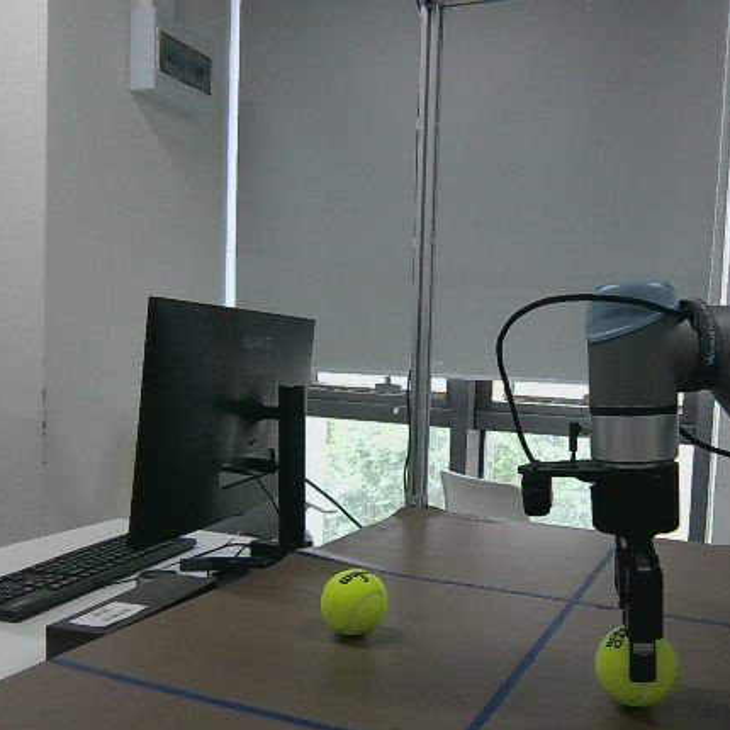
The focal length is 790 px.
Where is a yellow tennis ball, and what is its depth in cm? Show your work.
Location: (353, 595)
Endpoints: (353, 569), (353, 635)
Size in pixels = 635 - 569 = 66 px
Physical size ≈ 6.6 cm
Depth = focal length * physical size / size in pixels = 790 * 6.6 / 66 = 79.0 cm
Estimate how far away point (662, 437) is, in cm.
63.4
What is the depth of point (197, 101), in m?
2.47
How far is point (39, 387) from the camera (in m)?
2.05
